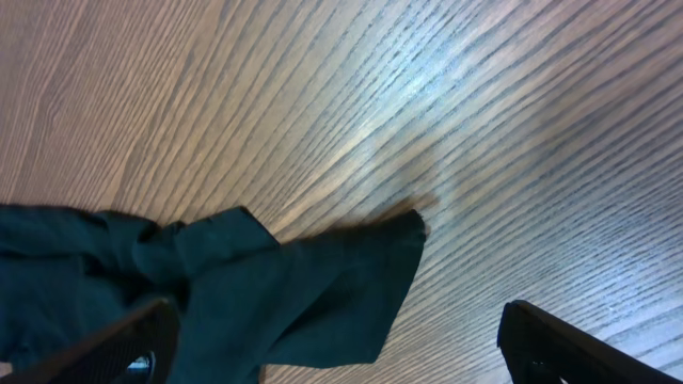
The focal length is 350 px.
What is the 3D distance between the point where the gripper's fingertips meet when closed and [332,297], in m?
0.14

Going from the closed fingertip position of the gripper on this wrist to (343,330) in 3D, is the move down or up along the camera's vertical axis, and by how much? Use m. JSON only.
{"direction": "down", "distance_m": 0.057}

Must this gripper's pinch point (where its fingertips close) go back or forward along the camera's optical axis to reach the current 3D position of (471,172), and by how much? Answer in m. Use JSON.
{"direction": "forward", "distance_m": 0.089}

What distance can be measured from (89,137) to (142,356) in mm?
285

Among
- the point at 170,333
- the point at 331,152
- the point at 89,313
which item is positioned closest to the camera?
the point at 170,333

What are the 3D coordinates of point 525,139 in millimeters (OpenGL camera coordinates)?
(92, 25, -170)

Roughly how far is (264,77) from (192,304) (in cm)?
17.9

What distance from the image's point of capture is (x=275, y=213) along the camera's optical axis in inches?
9.40

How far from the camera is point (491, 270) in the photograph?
19.3cm

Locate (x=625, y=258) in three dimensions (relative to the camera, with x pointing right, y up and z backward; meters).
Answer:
(0.140, -0.033, -0.167)

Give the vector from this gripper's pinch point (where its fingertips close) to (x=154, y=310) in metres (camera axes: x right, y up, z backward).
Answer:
(-0.045, 0.005, 0.011)

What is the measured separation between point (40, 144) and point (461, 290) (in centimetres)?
38.6

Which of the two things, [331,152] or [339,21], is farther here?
[331,152]

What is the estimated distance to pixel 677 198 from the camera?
0.15m

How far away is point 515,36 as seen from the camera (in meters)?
0.16

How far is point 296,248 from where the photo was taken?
0.23 metres

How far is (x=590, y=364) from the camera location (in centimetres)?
6.2

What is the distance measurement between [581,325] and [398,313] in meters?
0.10

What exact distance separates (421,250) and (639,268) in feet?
0.34

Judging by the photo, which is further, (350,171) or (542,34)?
(350,171)

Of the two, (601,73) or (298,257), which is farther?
(298,257)

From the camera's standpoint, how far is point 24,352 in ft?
1.35

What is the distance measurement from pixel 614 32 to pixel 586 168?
59 mm

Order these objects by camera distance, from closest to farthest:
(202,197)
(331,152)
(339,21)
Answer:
(339,21) → (331,152) → (202,197)

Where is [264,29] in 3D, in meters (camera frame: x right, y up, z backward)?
(-0.045, 0.097, -0.207)

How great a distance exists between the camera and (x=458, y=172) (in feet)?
0.61

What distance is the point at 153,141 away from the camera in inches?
10.44
